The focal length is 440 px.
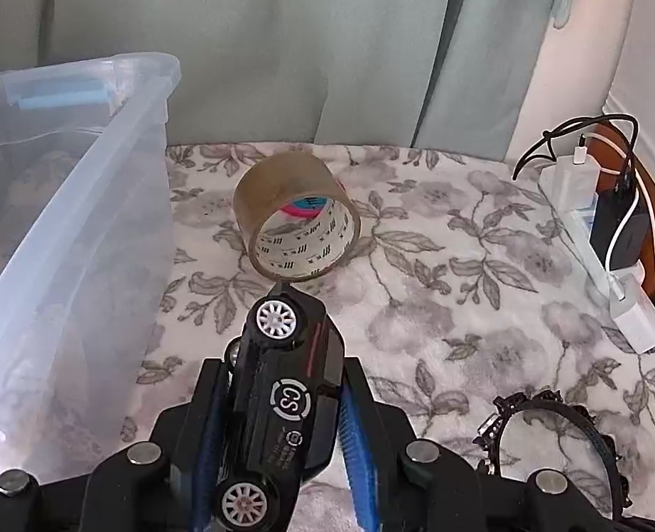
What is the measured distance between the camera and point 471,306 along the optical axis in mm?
333

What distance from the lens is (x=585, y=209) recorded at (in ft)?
1.32

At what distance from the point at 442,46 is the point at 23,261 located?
0.40 meters

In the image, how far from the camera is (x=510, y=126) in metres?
0.47

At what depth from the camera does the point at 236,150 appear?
0.45 meters

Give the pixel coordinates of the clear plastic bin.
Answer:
[9, 226]

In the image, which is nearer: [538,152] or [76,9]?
[76,9]

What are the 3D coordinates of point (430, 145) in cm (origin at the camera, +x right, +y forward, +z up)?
(11.9, 47.4, 13.5)

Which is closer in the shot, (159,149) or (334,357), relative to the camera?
(334,357)

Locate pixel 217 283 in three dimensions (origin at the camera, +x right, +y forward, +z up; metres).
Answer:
(-0.085, 0.330, -0.013)

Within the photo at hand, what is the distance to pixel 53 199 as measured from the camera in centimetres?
13.6

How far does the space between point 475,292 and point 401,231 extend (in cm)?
9.0

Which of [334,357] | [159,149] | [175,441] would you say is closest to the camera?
[175,441]

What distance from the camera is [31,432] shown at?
0.14 metres

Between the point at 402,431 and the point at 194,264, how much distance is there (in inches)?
11.16

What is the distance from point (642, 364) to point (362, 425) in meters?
0.34

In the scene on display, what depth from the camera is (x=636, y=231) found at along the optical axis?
30.8cm

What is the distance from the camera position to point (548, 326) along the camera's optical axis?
32.3 cm
